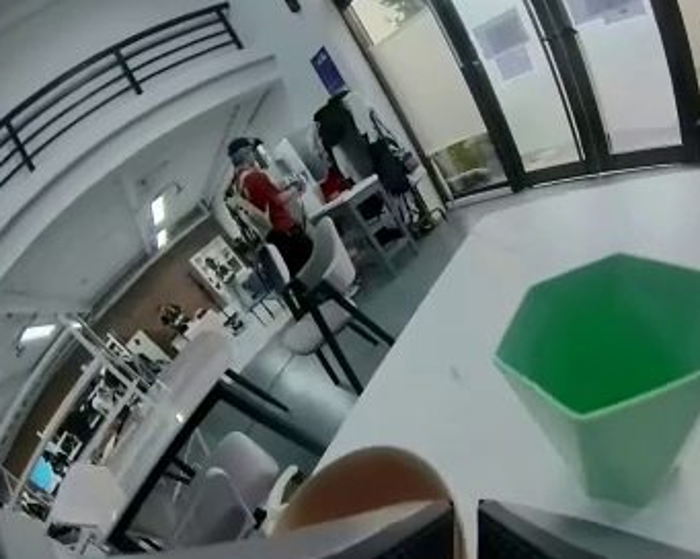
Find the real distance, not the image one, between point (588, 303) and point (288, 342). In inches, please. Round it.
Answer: 61 inches.
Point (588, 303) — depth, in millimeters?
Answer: 89 millimeters.
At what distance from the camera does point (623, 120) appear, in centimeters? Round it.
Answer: 169 centimeters.
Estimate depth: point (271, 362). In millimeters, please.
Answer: 3069 millimeters.
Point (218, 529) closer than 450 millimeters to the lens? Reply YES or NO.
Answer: NO.
